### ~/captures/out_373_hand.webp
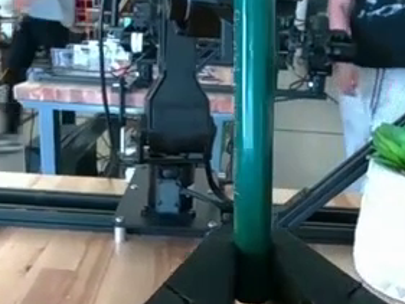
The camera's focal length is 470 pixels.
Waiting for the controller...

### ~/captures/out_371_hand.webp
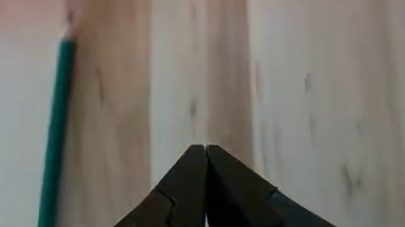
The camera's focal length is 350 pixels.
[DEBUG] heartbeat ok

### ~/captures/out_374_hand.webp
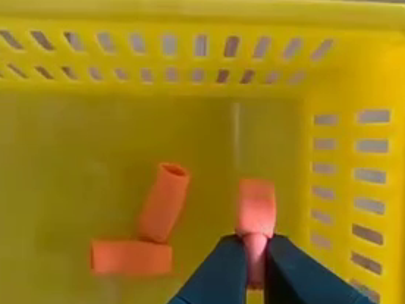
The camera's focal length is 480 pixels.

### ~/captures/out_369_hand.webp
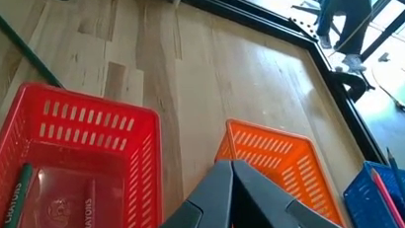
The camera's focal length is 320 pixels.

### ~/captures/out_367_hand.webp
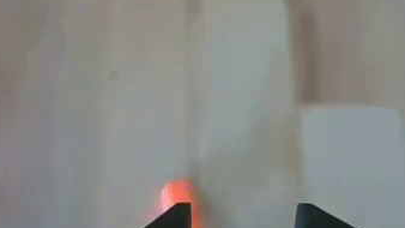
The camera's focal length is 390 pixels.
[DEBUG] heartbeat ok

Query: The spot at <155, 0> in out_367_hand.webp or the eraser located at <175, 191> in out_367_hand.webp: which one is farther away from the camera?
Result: the spot at <155, 0> in out_367_hand.webp
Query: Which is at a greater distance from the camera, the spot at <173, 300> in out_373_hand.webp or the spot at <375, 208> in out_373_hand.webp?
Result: the spot at <375, 208> in out_373_hand.webp
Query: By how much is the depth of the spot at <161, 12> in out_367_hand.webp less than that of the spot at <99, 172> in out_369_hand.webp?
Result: 0.4ft
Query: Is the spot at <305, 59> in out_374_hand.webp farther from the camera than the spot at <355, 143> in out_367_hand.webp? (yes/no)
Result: no
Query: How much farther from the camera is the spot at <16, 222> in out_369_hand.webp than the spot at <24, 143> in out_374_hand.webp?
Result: 0.3ft
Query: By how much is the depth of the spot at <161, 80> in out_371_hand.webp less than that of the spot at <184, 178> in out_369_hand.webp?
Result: 0.6ft
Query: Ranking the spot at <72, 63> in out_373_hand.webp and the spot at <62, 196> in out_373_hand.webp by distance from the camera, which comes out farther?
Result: the spot at <72, 63> in out_373_hand.webp
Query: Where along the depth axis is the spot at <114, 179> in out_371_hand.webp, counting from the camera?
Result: 0.5ft
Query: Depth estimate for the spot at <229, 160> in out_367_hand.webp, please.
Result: 0.5ft
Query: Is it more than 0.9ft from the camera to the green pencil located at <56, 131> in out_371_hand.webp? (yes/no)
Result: no
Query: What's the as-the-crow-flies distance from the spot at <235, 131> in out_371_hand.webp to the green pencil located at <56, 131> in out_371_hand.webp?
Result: 0.3ft
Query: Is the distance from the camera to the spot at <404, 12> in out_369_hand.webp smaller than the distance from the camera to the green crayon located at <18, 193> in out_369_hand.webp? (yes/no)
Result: no
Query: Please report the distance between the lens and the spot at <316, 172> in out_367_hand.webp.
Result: 0.5ft
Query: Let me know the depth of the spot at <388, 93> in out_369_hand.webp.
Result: 10.1ft
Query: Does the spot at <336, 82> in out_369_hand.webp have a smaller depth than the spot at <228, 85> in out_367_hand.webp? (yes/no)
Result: no
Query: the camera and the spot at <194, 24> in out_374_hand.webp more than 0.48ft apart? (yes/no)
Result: no
